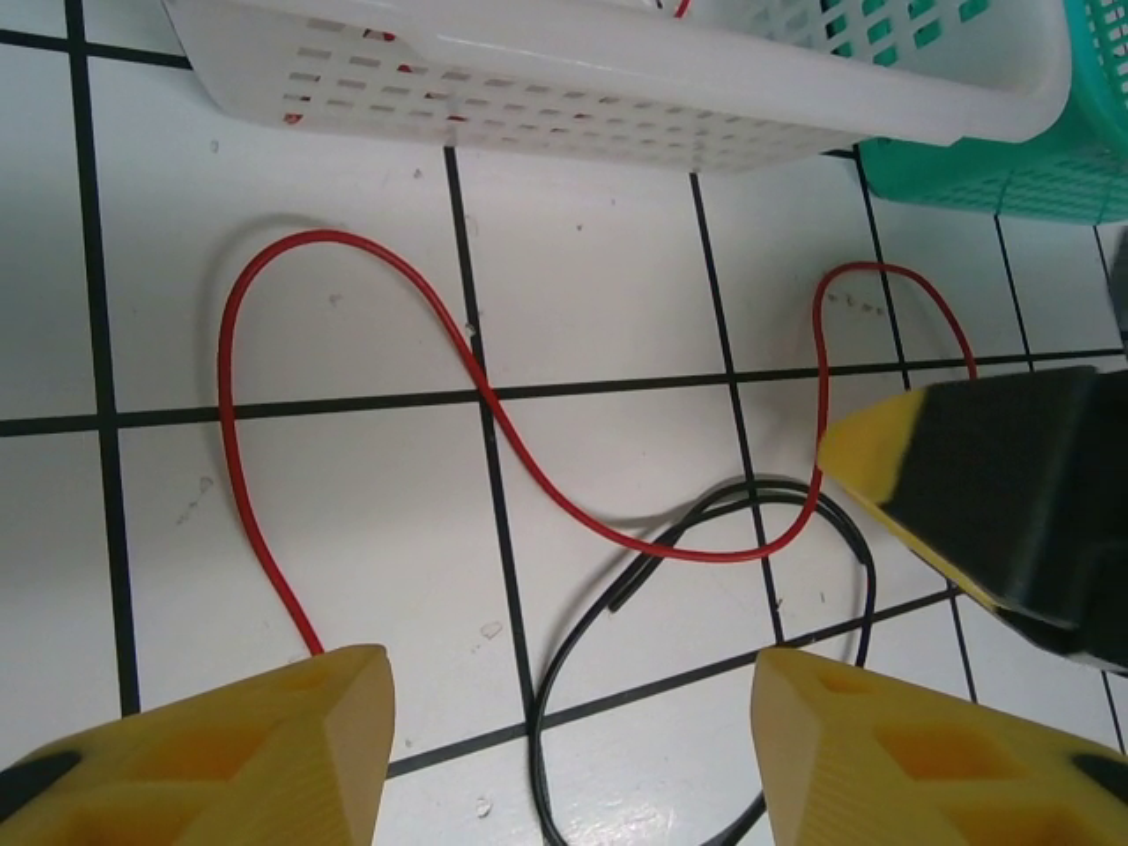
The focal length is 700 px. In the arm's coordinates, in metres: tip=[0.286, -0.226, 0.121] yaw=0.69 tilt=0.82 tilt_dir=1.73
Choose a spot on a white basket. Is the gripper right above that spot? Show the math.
White basket: at (737, 87)
Spot straight below the gripper: (374, 631)
Offset right in the picture ≈ 0.042 m
Offset up in the picture ≈ 0.112 m
Picture right, in the arm's axes = (cos(yaw), sin(yaw)) = (cos(0.69), sin(0.69)) = (0.771, 0.637)
Picture up, in the arm's axes = (-sin(yaw), cos(yaw)) = (-0.637, 0.771)
Move = offset right · picture right + offset up · picture up = 0.042 · (0.771, 0.637) + 0.112 · (-0.637, 0.771) = (-0.039, 0.113) m
Target = tip + move = (0.286, -0.226) + (-0.039, 0.113) = (0.247, -0.113) m
Length of the move = √((-0.039)² + 0.113²) = 0.120 m
Lined up (within 0.02 m)? 0.120 ≥ 0.02, so no
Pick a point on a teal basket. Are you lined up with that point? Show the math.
Teal basket: at (1067, 175)
Spot straight below the gripper: (374, 631)
Offset right in the picture ≈ 0.236 m
Offset up in the picture ≈ 0.167 m
Picture right, in the arm's axes = (cos(yaw), sin(yaw)) = (cos(0.69), sin(0.69)) = (0.771, 0.637)
Picture up, in the arm's axes = (-sin(yaw), cos(yaw)) = (-0.637, 0.771)
Move = offset right · picture right + offset up · picture up = 0.236 · (0.771, 0.637) + 0.167 · (-0.637, 0.771) = (0.076, 0.279) m
Target = tip + move = (0.286, -0.226) + (0.076, 0.279) = (0.362, 0.053) m
Length of the move = √(0.076² + 0.279²) = 0.289 m
Lined up (within 0.02 m)? 0.289 ≥ 0.02, so no
